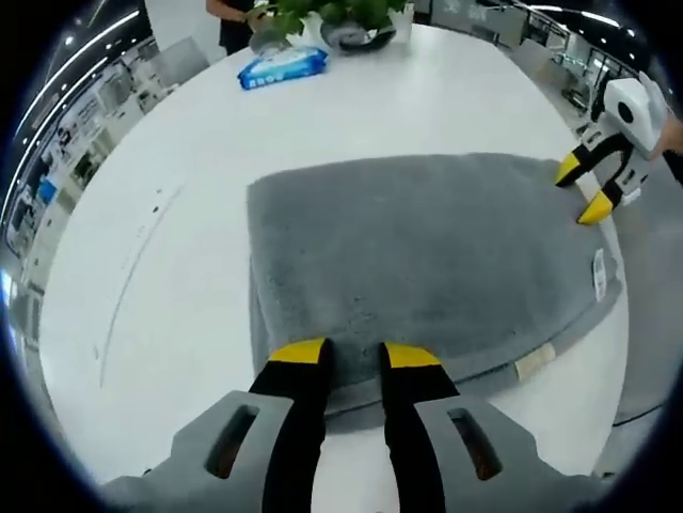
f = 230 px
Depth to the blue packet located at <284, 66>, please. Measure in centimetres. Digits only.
29.6
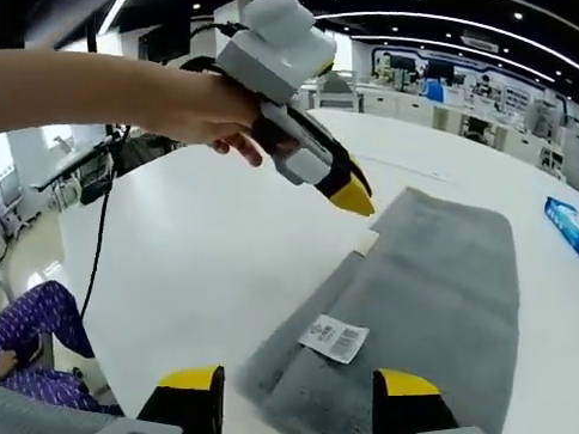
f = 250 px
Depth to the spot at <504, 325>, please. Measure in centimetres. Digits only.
14.5
